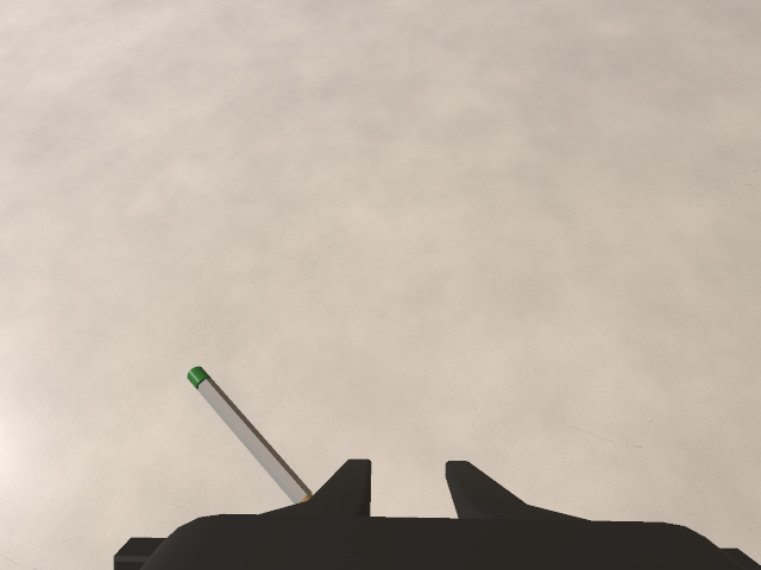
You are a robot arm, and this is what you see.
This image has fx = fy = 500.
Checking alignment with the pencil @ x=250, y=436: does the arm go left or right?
left
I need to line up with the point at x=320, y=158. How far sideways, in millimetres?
42 left
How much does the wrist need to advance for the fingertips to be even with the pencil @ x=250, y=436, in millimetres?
72
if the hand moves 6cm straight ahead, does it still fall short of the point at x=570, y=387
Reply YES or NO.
YES.
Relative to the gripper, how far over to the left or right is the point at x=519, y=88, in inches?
3.3 right
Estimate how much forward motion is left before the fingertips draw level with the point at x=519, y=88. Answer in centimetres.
19.4
